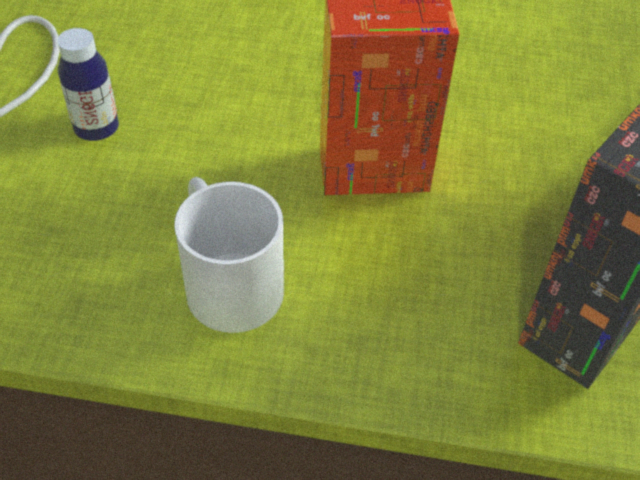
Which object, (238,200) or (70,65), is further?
(70,65)

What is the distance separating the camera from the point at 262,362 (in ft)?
2.13

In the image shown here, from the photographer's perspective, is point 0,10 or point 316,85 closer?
point 316,85

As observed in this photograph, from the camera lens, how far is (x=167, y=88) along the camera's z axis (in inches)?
33.17

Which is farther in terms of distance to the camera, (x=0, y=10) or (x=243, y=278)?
(x=0, y=10)

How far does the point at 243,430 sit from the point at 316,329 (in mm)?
776

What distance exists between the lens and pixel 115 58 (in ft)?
2.85

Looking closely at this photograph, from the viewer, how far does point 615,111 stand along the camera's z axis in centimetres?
83.8

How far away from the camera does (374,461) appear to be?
1.37 meters

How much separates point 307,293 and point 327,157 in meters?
0.12

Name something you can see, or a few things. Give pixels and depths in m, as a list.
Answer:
- mug [226, 236]: 0.690 m

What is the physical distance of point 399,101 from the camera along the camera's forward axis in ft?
2.22

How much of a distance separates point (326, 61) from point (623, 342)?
0.32 m

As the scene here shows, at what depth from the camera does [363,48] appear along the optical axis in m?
0.63

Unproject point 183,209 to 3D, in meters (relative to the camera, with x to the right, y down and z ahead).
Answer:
(-0.101, -0.022, 0.628)

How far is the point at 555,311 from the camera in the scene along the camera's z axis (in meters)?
0.61

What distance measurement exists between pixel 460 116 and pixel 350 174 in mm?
155

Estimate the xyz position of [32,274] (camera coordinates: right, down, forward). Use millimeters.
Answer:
(-234, 28, 695)
